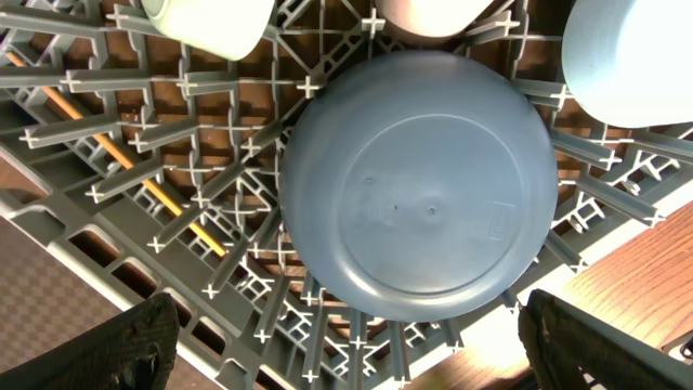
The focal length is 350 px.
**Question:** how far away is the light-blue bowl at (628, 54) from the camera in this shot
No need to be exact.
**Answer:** Looks like 0.19 meters.

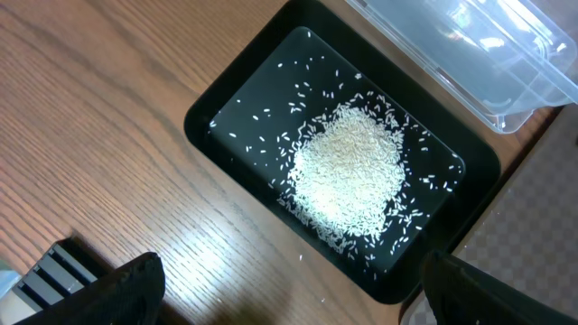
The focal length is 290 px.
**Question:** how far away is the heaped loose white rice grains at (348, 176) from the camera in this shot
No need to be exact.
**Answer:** Looks like 0.31 meters.

